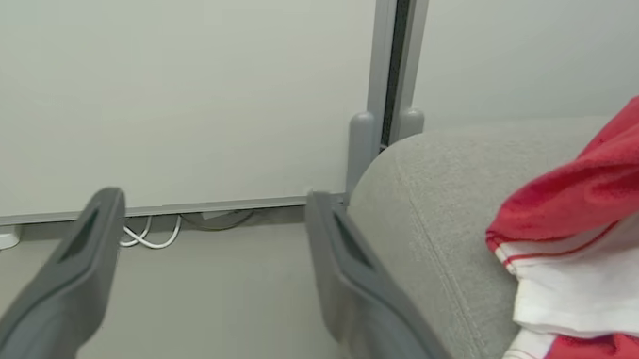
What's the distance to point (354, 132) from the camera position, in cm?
80.3 cm
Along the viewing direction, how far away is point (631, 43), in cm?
78.8 cm
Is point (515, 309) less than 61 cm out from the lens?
yes
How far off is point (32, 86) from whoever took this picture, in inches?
25.6 in
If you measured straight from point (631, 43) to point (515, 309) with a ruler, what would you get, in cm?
67.3 cm
